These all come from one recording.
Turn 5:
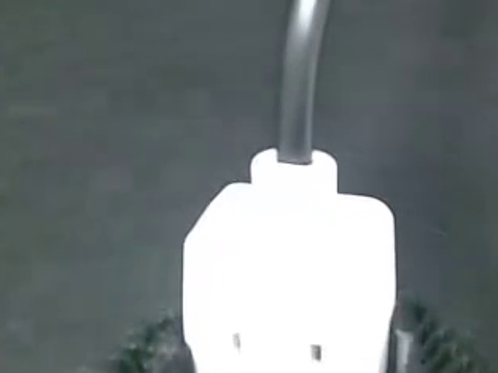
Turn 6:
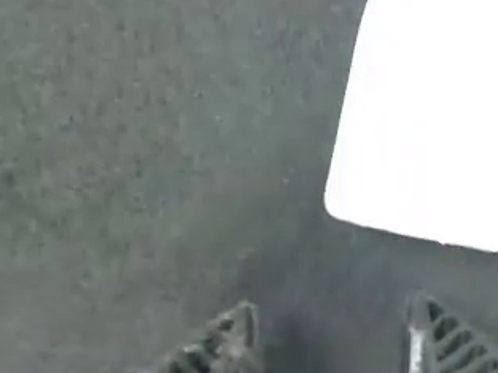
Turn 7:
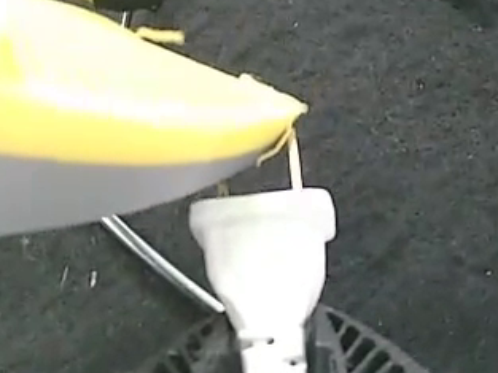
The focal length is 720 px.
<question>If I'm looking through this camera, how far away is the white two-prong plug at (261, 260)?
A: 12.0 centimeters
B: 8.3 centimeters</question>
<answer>A</answer>
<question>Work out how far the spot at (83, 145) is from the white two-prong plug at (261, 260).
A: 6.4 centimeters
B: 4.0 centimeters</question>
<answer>B</answer>
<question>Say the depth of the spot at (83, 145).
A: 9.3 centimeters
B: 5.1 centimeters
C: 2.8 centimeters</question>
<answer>A</answer>
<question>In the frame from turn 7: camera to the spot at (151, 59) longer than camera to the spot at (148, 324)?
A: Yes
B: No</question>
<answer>B</answer>
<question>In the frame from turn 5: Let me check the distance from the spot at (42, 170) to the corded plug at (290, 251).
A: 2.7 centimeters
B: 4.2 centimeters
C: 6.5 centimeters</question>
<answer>C</answer>
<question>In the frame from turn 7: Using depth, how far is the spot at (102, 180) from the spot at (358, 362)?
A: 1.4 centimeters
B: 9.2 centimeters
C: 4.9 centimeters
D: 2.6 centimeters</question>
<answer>C</answer>
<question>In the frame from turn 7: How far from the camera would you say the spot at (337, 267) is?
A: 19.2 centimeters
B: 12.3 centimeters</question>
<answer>A</answer>
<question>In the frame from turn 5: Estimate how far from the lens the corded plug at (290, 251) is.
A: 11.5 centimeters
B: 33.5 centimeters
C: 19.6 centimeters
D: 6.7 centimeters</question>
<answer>A</answer>
